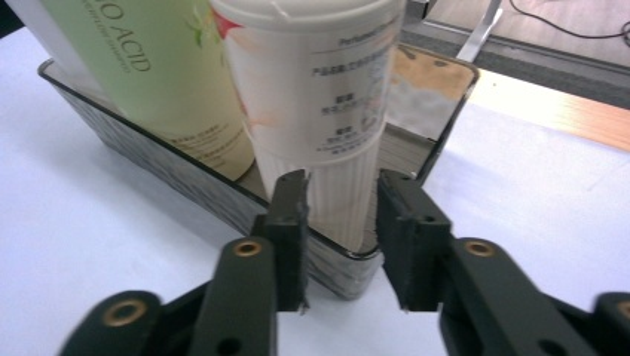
> Need depth of the spot at (236, 171) from the camera. Give it in inches.
9.5 in.
> Depth estimate for the spot at (104, 21), please. Give it in inches.
5.3 in.
> Where along the depth axis is the spot at (379, 152), counting from the camera in inches?
10.3 in.
> What's the range from the camera to the cream bottle at (320, 89) in inches?
3.9 in.
> Distance of the spot at (54, 146) from the lens in inches?
11.2 in.
